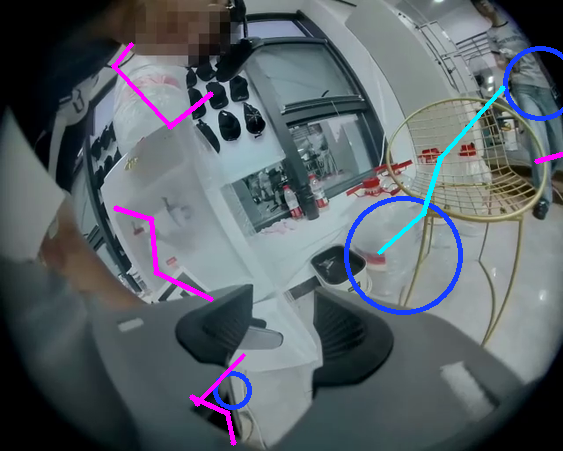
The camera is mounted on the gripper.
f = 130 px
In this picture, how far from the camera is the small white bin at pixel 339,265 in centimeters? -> Approx. 63.0 cm
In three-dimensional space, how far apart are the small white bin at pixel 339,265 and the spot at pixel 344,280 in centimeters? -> Approx. 18.4 cm
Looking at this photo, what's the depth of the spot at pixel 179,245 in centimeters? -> Approx. 26.2 cm
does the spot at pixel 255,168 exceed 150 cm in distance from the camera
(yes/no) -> No
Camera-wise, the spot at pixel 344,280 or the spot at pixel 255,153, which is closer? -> The spot at pixel 344,280
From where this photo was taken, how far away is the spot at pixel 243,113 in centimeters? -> Approx. 74.9 cm
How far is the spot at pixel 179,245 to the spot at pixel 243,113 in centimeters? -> Approx. 95.8 cm
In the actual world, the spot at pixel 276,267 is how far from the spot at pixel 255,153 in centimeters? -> Approx. 74.4 cm
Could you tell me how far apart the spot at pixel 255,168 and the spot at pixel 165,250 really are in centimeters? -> Approx. 76.2 cm
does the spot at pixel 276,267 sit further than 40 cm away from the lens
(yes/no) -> Yes
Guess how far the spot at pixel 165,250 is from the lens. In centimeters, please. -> Approx. 25.5 cm
